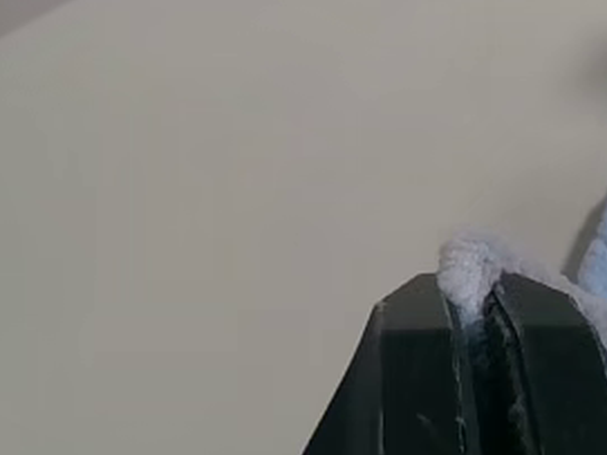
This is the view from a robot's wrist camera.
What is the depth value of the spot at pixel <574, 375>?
The depth is 7.0 centimeters.
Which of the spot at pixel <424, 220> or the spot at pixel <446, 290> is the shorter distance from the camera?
The closer one is the spot at pixel <446, 290>.
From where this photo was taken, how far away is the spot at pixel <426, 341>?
Looks like 7.6 centimeters.
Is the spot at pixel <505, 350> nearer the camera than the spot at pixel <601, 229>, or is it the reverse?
The spot at pixel <505, 350>.
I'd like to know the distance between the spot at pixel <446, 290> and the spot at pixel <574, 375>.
Estimated: 2.0 centimeters.
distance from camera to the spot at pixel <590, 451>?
Depth: 6.4 centimeters.
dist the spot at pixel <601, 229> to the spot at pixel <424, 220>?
Somewhere around 6.0 centimeters.
